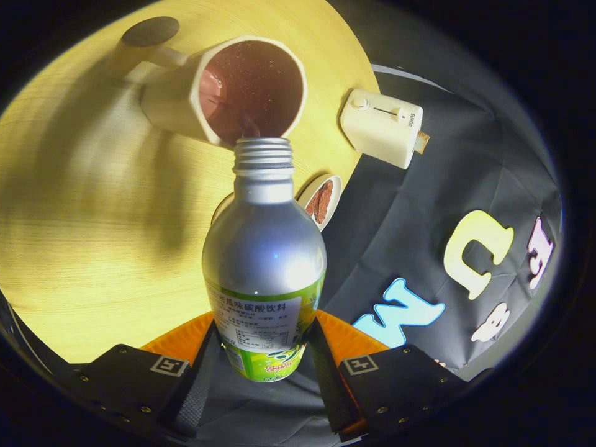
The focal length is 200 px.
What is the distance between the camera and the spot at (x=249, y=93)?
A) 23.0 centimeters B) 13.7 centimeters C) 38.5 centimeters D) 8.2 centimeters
B) 13.7 centimeters
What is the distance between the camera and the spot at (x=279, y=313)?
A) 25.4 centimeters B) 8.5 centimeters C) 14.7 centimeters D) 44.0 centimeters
B) 8.5 centimeters
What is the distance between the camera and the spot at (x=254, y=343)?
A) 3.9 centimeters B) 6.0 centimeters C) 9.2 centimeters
C) 9.2 centimeters
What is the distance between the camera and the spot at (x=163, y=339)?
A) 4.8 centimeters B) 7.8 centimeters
B) 7.8 centimeters
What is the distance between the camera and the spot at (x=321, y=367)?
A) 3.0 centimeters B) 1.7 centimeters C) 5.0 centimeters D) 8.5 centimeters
D) 8.5 centimeters
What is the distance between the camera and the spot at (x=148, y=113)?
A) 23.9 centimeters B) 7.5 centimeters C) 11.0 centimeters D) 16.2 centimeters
C) 11.0 centimeters
